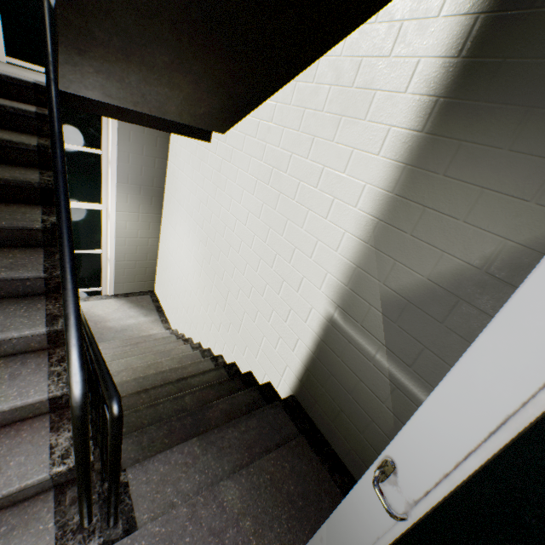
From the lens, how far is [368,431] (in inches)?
72.7

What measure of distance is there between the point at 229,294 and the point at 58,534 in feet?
7.54

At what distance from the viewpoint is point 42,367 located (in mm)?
1474

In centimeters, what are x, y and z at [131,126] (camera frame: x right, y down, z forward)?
(-217, -225, 420)

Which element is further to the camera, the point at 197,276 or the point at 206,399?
the point at 197,276

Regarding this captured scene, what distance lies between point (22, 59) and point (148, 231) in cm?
270

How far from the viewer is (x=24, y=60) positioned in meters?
3.40

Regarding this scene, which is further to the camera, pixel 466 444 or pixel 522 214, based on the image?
pixel 522 214

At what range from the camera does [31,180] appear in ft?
6.00

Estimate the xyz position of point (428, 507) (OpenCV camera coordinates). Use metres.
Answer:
(0.50, 0.75, 0.88)

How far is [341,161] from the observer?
1.88 m

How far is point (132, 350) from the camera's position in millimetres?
3830

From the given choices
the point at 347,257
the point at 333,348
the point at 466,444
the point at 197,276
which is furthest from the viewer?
the point at 197,276

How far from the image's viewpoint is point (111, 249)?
4.98 meters

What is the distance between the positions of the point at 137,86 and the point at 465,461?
119 inches

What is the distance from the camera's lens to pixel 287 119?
2.29 metres

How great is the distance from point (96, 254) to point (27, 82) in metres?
3.41

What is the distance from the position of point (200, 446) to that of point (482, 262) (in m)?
2.00

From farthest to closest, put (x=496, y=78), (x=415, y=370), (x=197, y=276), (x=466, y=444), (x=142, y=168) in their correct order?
(x=142, y=168), (x=197, y=276), (x=415, y=370), (x=496, y=78), (x=466, y=444)

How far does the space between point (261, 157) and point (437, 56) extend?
5.09 ft

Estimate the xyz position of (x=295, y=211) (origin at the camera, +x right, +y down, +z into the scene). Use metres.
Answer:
(0.19, -0.51, 2.28)

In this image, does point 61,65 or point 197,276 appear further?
point 197,276

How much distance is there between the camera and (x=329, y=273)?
203cm
